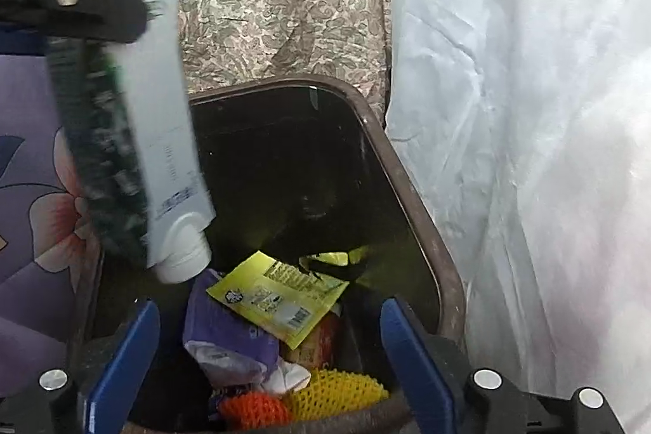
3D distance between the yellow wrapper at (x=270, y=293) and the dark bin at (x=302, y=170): 5.2 inches.
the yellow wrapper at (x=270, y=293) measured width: 4.2 inches.
